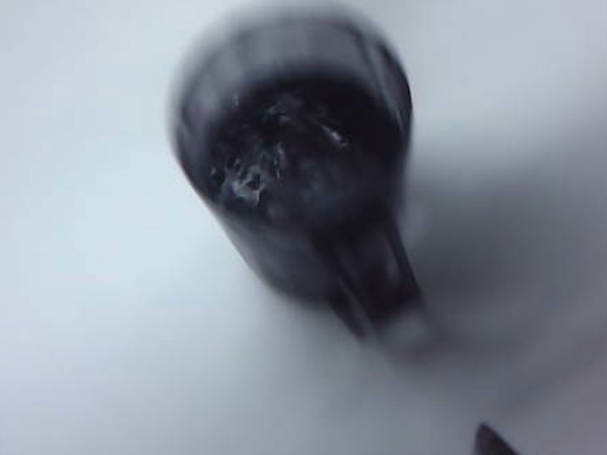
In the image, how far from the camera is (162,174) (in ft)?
0.985

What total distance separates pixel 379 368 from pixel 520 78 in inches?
5.87

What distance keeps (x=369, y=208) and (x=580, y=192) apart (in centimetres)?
13.3

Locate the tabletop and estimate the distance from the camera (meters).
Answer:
(13, 141), 0.316 meters

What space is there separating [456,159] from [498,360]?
89 millimetres

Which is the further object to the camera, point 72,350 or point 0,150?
point 0,150

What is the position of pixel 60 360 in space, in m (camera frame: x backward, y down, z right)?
(-0.277, 0.058, -0.107)

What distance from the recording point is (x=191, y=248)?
287mm

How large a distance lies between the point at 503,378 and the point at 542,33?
6.38 inches

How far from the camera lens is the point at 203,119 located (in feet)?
0.712

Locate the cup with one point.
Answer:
(295, 148)

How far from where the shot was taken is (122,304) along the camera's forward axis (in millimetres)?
282

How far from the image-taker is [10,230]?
30.0cm

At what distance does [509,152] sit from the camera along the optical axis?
0.283m

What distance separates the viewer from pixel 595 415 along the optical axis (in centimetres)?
24.7

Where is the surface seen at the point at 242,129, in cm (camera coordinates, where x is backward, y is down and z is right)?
(-24.4, -3.9, -2.4)

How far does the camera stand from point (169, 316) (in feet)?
0.911
